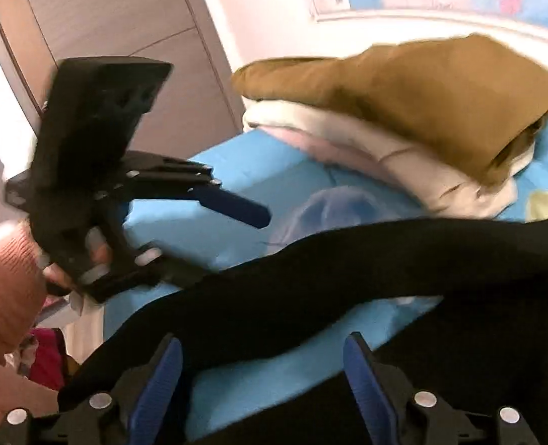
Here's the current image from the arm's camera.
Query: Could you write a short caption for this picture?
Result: A black gripper reaches over dark clothing on a blue bed with pillows stacked behind.
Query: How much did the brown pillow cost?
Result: Can't tell from the photo.
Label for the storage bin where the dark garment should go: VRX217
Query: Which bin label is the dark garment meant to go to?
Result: VRX217
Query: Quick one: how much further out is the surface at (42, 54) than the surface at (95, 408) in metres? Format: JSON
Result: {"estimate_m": 0.835}
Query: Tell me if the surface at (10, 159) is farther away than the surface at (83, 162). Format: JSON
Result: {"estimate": true}
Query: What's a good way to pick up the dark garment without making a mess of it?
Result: Pinch a fold of the fabric gently and lift it slowly so it doesn't snag or drag.
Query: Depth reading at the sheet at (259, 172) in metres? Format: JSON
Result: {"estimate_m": 0.385}
